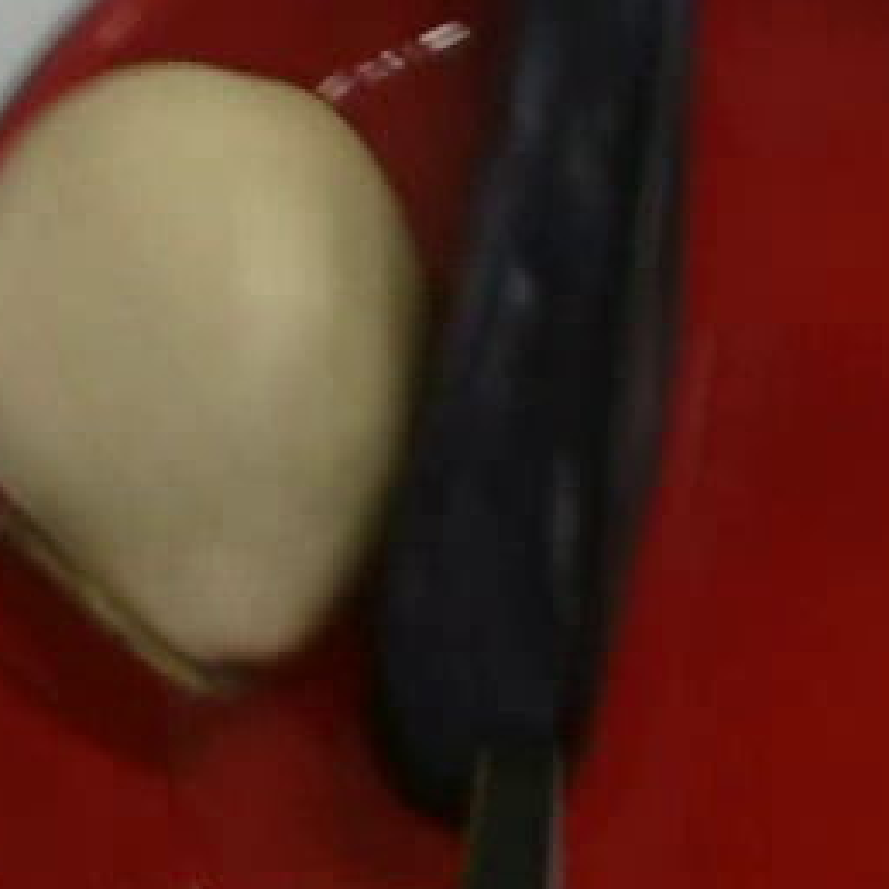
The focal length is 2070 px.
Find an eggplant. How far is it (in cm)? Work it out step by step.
Location: (537, 447)
Edge pixels: (476, 201), (682, 239)
Size in the image = √((682 - 476)² + (239 - 201)²) = 209 px
Physical size ≈ 3.4 cm
Distance from the camera = focal length × physical size / size in the image = 2070 × 3.4 / 209 = 33.7 cm
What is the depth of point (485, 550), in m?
0.323
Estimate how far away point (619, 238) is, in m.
0.323
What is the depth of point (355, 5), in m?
0.376
